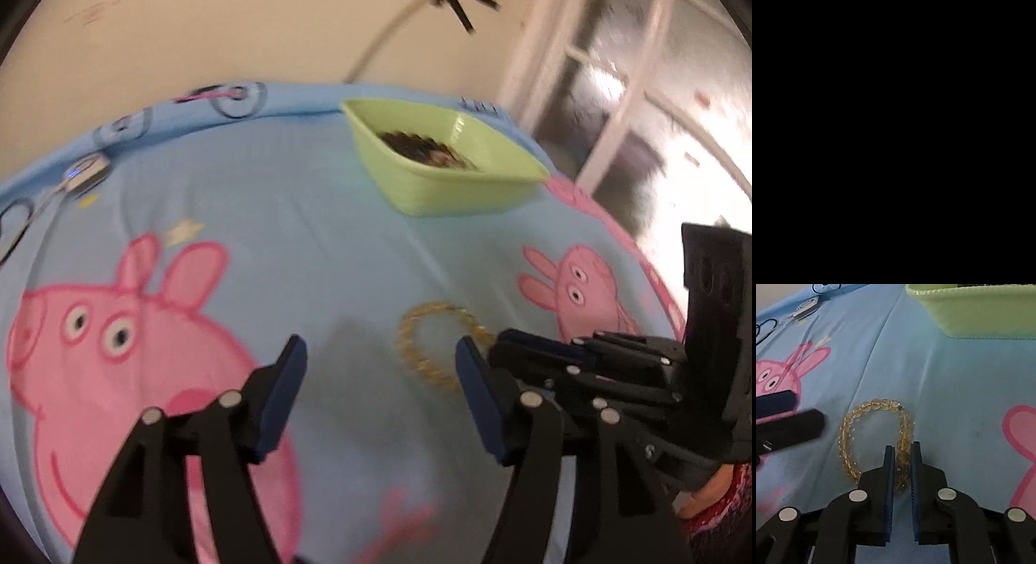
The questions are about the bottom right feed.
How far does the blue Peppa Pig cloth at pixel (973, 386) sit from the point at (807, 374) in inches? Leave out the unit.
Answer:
7.0
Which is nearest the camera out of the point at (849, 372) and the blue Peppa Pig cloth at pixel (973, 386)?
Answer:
blue Peppa Pig cloth at pixel (973, 386)
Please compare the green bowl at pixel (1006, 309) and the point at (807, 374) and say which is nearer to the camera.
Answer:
green bowl at pixel (1006, 309)
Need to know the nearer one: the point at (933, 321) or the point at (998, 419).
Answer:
point at (998, 419)
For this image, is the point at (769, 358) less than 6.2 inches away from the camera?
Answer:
Nope
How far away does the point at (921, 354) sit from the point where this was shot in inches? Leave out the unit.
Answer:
7.3
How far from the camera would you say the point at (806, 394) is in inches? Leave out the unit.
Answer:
8.3
